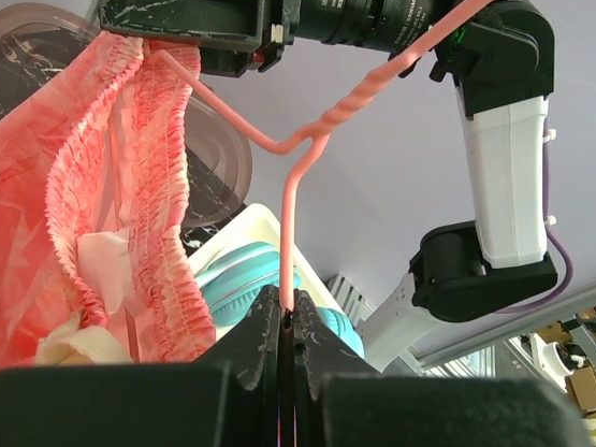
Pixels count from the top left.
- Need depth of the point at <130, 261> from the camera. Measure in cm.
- 18 cm
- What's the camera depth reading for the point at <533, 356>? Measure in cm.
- 138 cm
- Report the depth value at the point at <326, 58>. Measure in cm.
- 74 cm
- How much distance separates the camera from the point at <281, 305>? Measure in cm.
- 12 cm
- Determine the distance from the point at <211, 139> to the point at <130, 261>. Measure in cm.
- 67 cm
